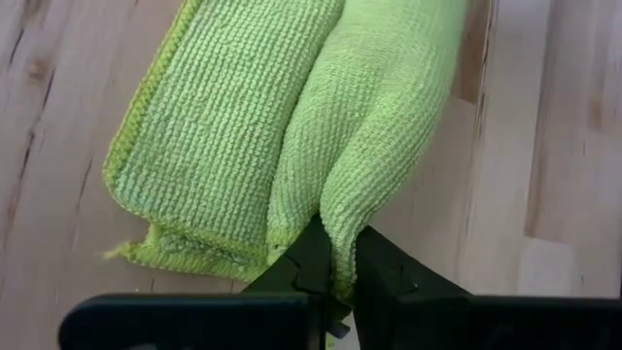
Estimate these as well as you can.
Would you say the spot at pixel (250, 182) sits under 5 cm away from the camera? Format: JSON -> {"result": false}
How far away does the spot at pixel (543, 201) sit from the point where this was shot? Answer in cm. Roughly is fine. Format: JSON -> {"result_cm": 14}
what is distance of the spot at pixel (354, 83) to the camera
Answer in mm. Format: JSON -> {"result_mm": 98}
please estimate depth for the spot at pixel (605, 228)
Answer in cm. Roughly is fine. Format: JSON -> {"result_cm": 16}
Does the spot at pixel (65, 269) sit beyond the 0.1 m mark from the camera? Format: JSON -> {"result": false}
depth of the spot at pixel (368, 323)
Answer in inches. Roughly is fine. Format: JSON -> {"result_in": 3}
